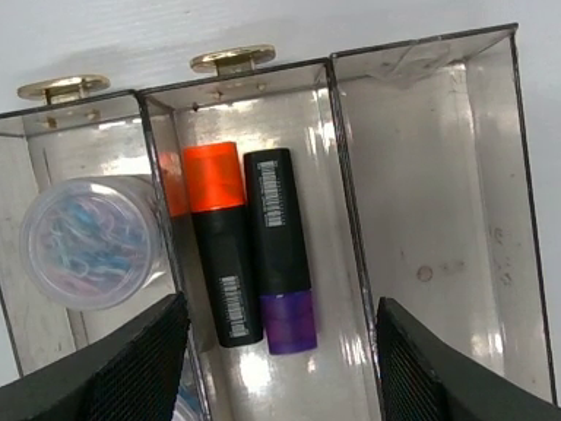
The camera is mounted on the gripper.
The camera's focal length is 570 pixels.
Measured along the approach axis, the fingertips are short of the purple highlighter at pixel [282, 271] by 3.5 inches.
